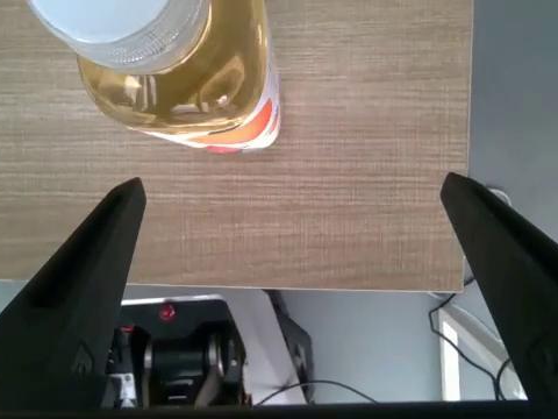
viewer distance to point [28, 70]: 24.9 cm
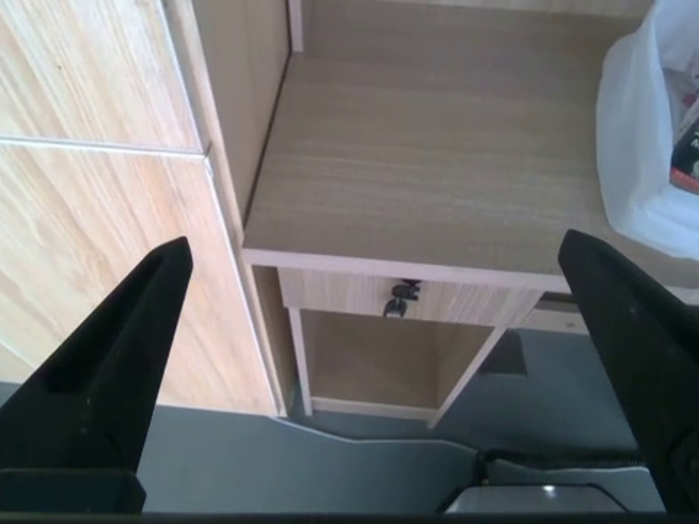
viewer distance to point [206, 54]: 32.1 cm
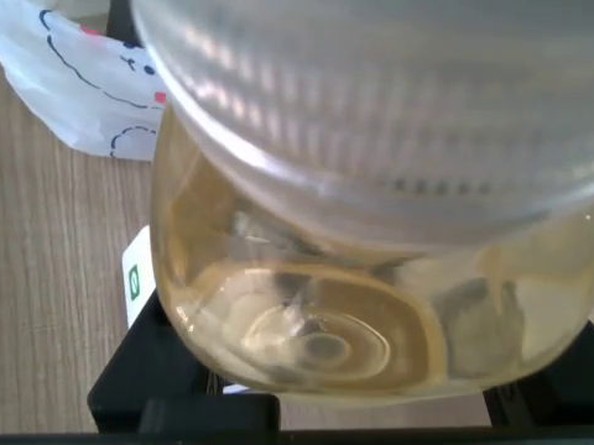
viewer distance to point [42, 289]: 20.6 cm
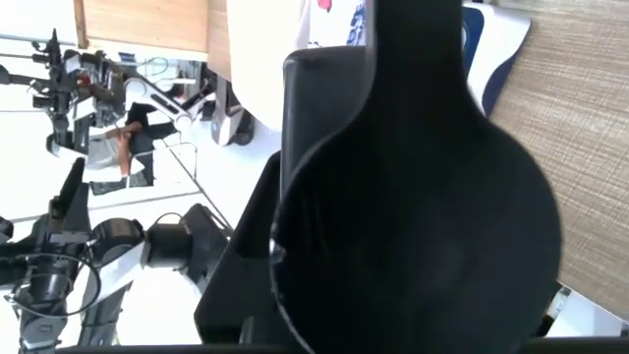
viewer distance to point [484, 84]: 26.2 cm
